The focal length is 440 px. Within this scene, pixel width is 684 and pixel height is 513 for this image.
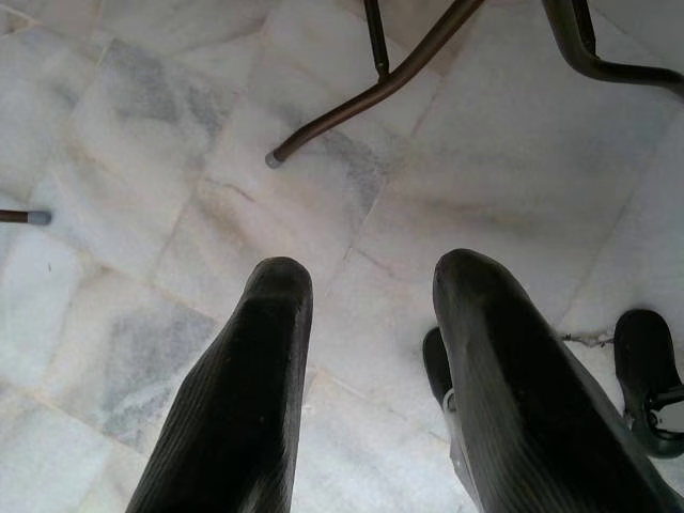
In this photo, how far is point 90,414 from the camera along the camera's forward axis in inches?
28.79

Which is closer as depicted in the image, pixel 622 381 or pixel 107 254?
pixel 622 381

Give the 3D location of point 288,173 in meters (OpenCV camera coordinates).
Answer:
(-0.092, -0.134, 0.711)

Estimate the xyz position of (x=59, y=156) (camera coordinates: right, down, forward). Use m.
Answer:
(-0.500, -0.177, 0.778)

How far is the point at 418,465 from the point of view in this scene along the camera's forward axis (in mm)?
655

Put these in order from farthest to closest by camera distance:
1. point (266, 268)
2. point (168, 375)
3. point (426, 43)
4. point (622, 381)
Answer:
point (168, 375)
point (622, 381)
point (426, 43)
point (266, 268)

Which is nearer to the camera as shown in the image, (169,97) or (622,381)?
(622,381)

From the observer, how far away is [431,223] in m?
0.674

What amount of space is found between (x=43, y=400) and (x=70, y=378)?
5.9 cm

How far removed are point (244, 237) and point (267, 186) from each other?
9.0 centimetres

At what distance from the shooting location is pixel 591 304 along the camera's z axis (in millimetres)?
639

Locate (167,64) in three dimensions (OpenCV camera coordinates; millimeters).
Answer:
(-305, -330, 761)

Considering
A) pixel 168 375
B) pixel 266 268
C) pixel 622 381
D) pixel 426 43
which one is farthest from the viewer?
pixel 168 375

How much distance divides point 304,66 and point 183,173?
26.3cm

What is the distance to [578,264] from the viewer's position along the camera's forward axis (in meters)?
0.644

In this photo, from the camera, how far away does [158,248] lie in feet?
2.401

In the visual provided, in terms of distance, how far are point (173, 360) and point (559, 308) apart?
0.595 m

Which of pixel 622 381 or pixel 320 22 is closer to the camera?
pixel 622 381

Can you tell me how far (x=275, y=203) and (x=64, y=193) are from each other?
14.87 inches

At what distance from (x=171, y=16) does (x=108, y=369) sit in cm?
60.6

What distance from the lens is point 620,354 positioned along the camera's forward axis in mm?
627

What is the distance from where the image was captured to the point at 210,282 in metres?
0.714

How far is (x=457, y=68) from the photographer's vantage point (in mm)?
684
